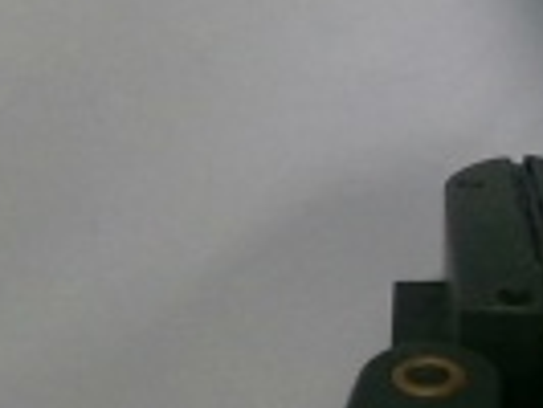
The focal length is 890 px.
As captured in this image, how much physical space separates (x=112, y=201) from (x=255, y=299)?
0.078 ft

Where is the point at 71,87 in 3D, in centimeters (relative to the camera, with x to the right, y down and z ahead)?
(-2.7, -1.6, 12.9)

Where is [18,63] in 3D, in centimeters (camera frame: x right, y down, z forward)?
(-3.4, -2.0, 13.1)

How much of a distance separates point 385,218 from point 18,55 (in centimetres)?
5.6

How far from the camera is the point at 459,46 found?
12.1 cm

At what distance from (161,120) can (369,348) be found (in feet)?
0.139

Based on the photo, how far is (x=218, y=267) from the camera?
0.396 ft

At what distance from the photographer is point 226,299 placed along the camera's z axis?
12.0 centimetres

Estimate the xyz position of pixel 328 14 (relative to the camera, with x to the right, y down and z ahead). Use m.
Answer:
(0.008, -0.027, 0.125)

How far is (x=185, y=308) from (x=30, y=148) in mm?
31

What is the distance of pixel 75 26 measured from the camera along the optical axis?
0.130 m

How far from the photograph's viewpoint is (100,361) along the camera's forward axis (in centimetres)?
12.1

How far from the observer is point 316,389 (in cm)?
11.5

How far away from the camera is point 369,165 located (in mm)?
120

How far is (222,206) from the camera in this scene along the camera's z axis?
0.122m

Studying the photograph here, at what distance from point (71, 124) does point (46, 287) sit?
22mm

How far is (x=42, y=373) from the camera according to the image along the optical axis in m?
0.122

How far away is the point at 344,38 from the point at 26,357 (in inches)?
2.35
